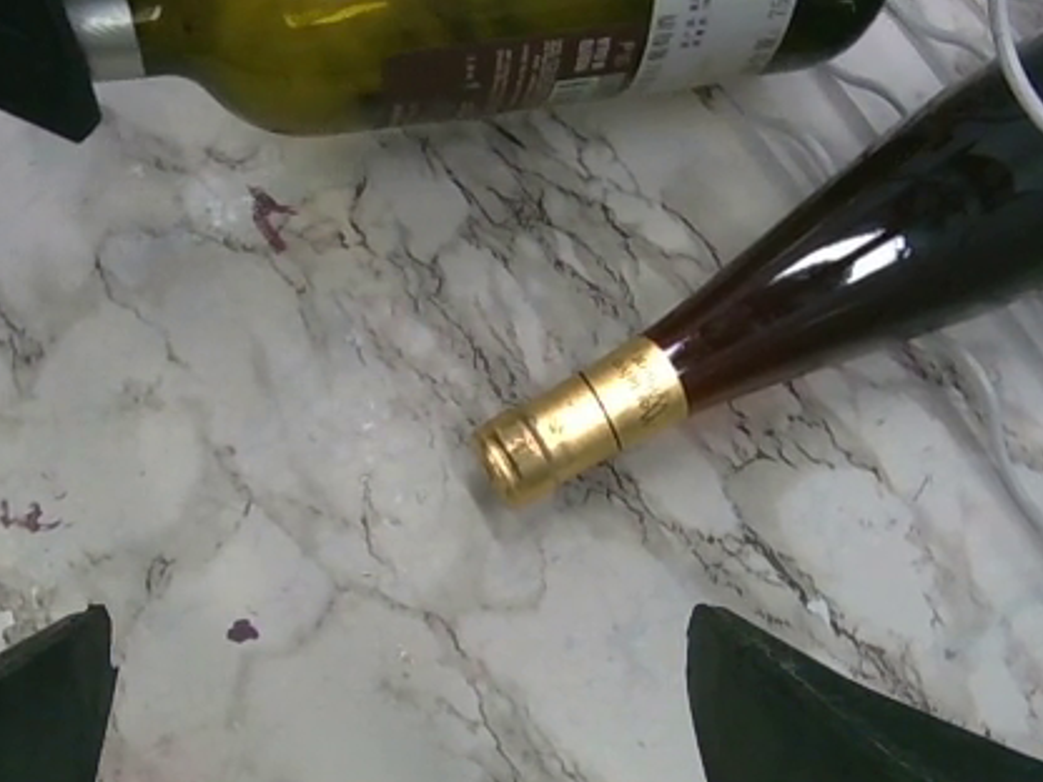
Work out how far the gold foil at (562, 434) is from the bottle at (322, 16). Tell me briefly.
Somewhere around 5.2 in.
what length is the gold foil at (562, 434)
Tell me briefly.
I'd guess 2.5 in.
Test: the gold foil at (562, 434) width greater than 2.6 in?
nope
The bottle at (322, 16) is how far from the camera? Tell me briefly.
About 10.2 in from the camera.
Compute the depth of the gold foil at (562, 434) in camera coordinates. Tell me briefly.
11.6 in, roughly.
